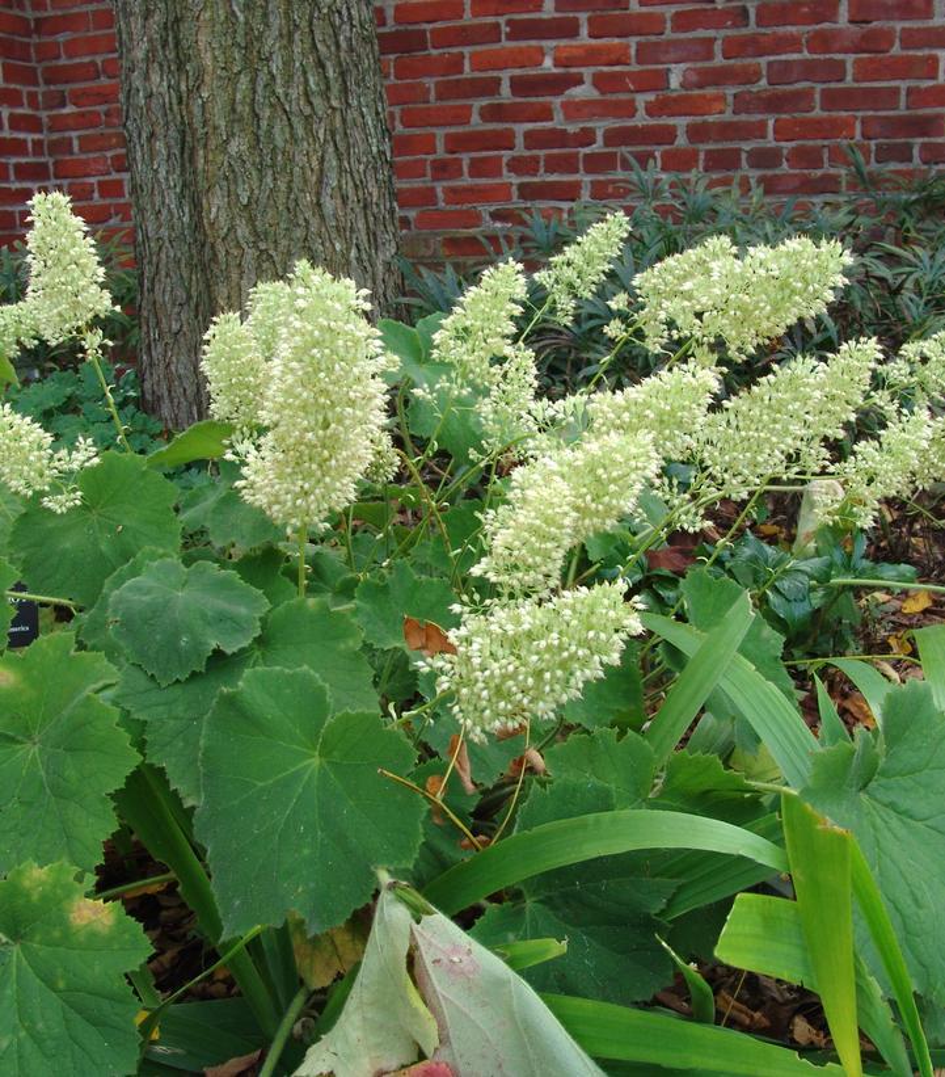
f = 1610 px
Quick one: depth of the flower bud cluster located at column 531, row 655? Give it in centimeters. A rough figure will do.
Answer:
Approximately 96 cm
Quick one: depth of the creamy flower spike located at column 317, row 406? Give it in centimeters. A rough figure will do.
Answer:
Approximately 110 cm
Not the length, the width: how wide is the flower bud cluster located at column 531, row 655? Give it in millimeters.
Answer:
Approximately 71 mm
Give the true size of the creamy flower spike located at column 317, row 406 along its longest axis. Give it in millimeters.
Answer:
Approximately 176 mm
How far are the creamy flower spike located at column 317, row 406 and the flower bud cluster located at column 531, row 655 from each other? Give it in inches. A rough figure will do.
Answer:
Approximately 10 in
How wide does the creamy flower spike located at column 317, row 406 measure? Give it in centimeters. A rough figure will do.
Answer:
Approximately 8 cm
